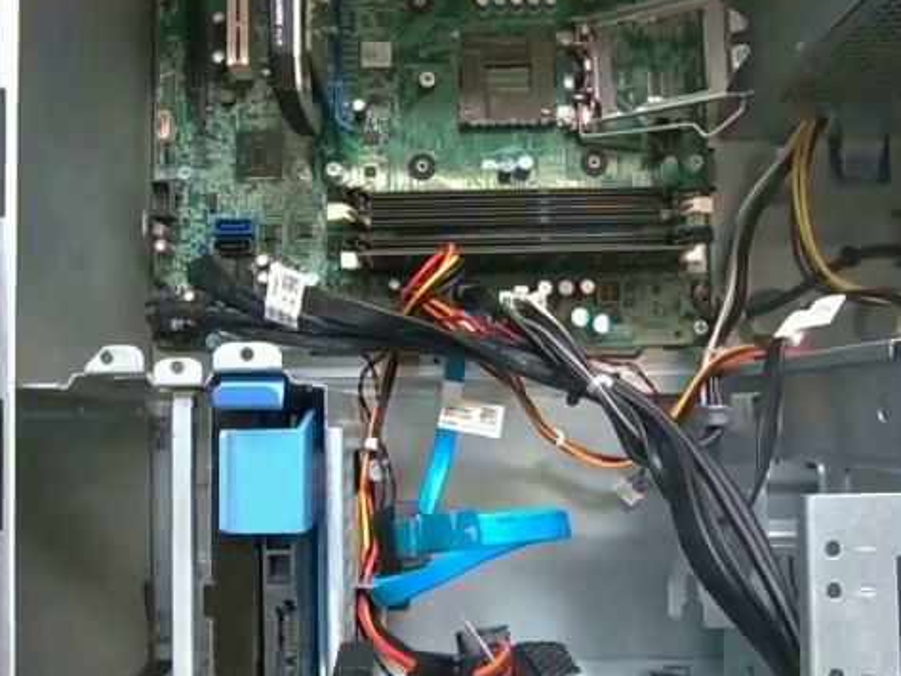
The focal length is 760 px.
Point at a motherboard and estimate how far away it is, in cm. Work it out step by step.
Position in the image: (385, 92)
Opposite edges: (155, 118), (707, 137)
Size in the image = √((707 − 155)² + (137 − 118)²) = 552 px
Physical size ≈ 24.3 cm
Distance from the camera = focal length × physical size ÷ size in the image = 760 × 24.3 ÷ 552 = 33.5 cm
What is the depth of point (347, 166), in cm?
33.5
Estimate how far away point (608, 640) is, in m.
0.340
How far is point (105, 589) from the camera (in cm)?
28.8
